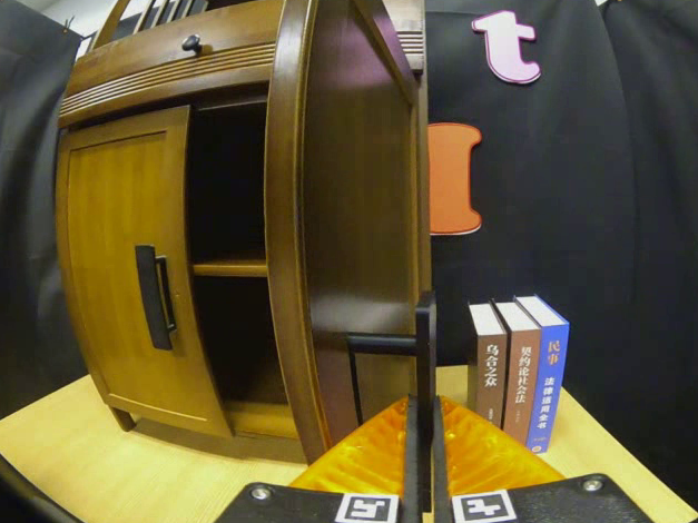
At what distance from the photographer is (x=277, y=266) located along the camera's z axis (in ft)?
0.44

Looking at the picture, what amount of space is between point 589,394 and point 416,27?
1102 millimetres

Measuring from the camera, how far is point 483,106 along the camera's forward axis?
0.77 meters

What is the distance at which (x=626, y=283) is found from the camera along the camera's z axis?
2.480 ft

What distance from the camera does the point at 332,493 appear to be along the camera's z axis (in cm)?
7.4

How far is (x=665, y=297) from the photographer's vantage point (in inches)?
25.03

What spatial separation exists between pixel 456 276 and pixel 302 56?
786 mm

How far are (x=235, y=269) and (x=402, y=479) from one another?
0.38 meters

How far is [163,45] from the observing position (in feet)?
1.18

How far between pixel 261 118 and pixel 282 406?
503mm

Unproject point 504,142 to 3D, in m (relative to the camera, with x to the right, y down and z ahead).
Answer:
(0.379, -0.333, 0.778)

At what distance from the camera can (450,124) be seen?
781 millimetres

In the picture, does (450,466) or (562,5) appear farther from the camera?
(562,5)

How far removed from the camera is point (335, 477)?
3.36 inches

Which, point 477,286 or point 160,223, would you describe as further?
point 477,286

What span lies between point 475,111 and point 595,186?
0.39 meters

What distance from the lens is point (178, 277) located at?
1.399 ft

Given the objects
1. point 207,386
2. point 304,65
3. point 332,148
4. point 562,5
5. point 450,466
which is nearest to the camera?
point 450,466

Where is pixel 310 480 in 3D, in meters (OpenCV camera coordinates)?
(-0.014, 0.071, 0.084)

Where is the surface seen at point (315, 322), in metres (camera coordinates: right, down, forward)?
(-0.014, 0.027, 0.141)

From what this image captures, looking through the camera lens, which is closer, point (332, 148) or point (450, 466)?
point (450, 466)

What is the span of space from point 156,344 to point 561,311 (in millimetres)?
896

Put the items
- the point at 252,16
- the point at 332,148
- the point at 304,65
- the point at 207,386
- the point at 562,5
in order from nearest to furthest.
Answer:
the point at 304,65 → the point at 332,148 → the point at 252,16 → the point at 207,386 → the point at 562,5
